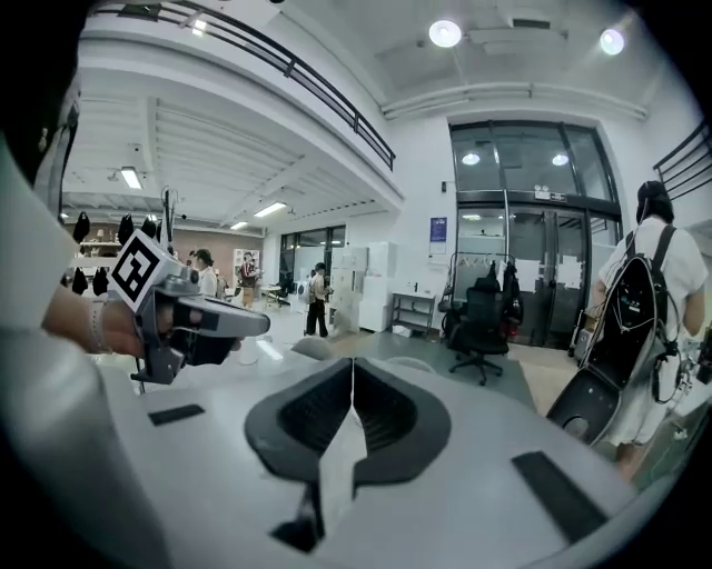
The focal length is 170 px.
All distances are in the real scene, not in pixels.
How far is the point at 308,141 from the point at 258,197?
204.7 cm

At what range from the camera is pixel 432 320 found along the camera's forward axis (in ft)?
9.405

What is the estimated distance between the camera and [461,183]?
9.070 ft

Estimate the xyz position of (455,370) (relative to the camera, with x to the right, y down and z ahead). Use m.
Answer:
(1.221, 1.155, 1.730)

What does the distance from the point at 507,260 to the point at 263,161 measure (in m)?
4.040

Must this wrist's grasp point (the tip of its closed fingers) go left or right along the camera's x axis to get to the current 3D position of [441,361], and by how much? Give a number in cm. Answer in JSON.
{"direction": "right", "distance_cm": 116.9}

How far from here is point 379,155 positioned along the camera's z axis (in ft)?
9.325

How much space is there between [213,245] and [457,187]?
7012mm

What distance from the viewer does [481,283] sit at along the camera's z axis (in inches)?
76.15

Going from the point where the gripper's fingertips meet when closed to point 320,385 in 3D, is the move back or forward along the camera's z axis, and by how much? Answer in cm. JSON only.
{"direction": "back", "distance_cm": 3.0}

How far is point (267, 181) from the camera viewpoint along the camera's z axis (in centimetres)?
252.6

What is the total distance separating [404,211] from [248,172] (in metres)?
2.916

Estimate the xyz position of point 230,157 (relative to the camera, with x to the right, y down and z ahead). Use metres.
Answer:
(-1.659, -1.588, 1.607)

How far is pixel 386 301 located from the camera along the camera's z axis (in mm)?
3003

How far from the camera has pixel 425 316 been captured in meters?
2.910

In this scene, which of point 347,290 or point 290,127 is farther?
point 347,290

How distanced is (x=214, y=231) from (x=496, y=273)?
747.6cm

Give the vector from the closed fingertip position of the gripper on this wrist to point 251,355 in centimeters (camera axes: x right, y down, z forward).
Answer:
(-44.1, 28.1, 50.4)

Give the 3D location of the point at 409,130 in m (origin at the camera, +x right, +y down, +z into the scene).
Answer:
(1.244, -3.426, 3.053)

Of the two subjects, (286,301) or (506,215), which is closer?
(506,215)

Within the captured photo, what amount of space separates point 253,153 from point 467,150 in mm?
3958

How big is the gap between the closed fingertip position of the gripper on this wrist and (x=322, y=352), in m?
0.729

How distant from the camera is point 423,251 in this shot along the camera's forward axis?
3.026 metres

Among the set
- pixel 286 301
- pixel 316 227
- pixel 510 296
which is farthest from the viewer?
pixel 286 301

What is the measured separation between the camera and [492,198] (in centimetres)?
244.4

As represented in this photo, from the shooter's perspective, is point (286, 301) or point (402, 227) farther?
point (286, 301)

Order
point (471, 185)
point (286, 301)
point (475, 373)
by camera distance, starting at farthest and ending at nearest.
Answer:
point (286, 301) → point (471, 185) → point (475, 373)
